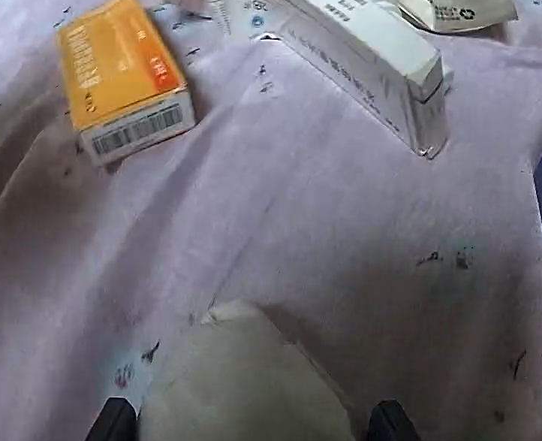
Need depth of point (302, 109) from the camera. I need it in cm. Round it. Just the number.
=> 18
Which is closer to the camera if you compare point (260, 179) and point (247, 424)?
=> point (247, 424)
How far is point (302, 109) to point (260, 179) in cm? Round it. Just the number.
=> 4
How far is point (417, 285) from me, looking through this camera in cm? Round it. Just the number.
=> 14
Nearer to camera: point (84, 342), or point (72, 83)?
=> point (84, 342)
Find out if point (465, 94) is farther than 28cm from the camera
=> no
